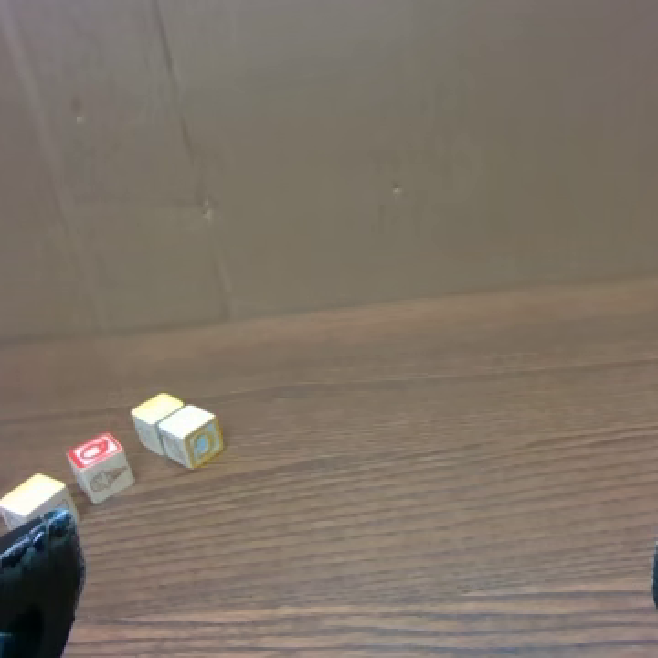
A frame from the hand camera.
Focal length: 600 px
**Estimate the distance between the fingertips and the cream cube seen at (x=192, y=437).
Options: 0.079 m | 0.209 m | 0.128 m | 0.341 m**
0.341 m

**Estimate the distance between the fingertips and the wooden block seen at (x=99, y=463).
Options: 0.153 m | 0.231 m | 0.348 m**
0.348 m

